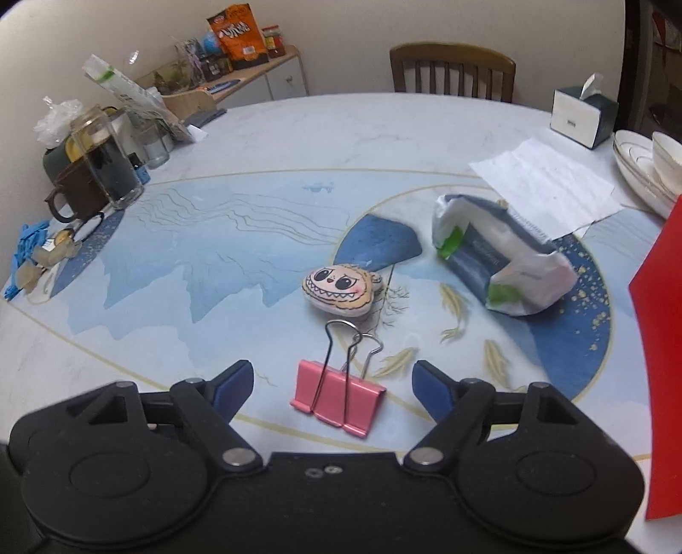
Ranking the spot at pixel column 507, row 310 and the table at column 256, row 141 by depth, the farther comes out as the table at column 256, row 141.
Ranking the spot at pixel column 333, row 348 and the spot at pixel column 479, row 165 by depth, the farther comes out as the spot at pixel column 479, row 165.
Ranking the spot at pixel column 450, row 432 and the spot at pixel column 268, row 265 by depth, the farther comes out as the spot at pixel column 268, row 265.
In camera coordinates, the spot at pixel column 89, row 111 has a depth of 13 inches.
